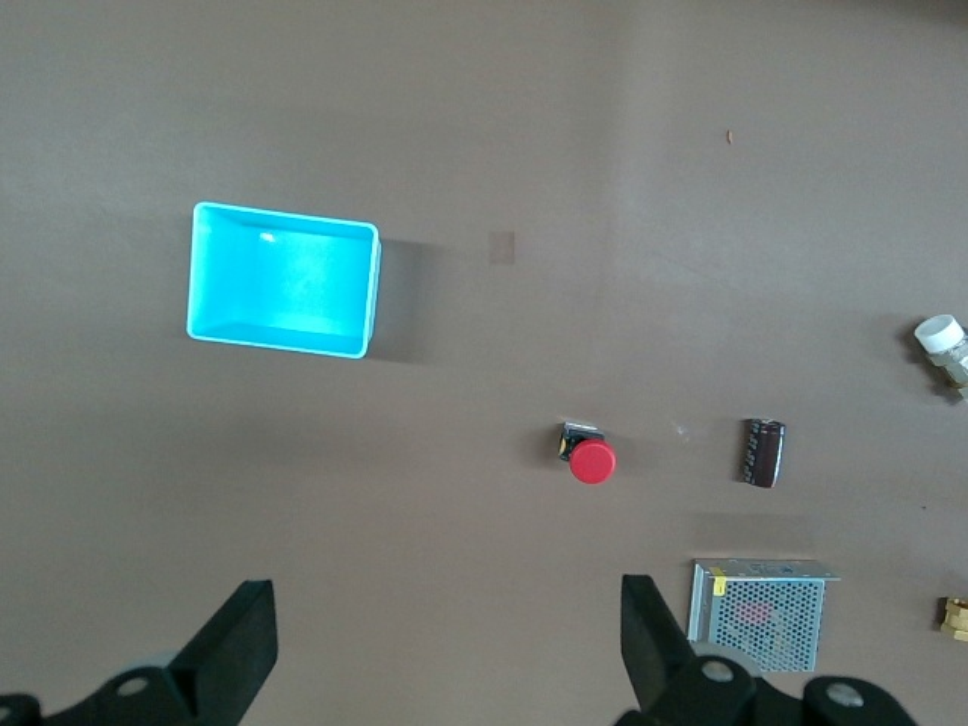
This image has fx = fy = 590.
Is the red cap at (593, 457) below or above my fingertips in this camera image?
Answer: above
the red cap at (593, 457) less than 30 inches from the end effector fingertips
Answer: yes
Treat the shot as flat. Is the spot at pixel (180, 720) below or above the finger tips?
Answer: below
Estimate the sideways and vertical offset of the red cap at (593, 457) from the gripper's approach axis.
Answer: 3.8 inches to the right; 1.6 inches down
